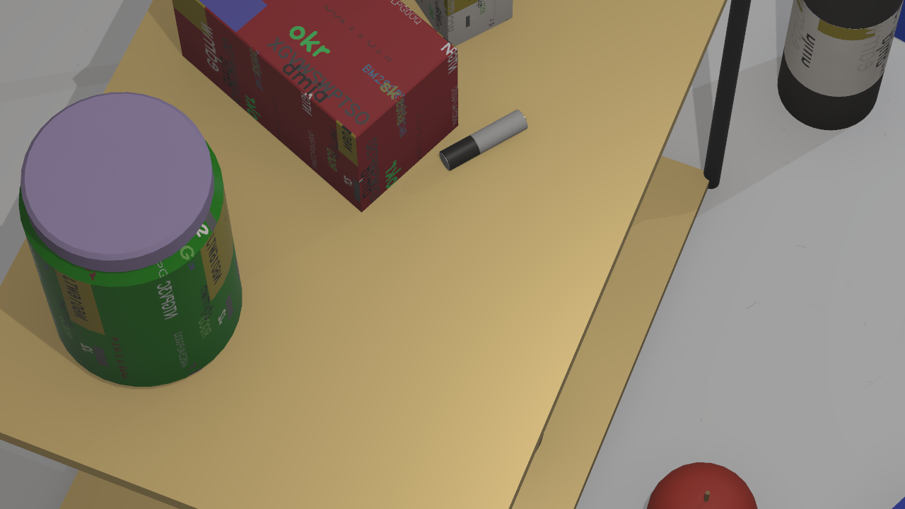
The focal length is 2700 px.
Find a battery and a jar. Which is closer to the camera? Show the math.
Battery: at (483, 140), depth ≈ 128.7 cm
Jar: at (131, 238), depth ≈ 112.9 cm
Compare the depths: 112.9 < 128.7
Closer to the camera: jar
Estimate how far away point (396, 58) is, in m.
1.233
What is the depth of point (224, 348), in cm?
125.0
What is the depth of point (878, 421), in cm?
151.4
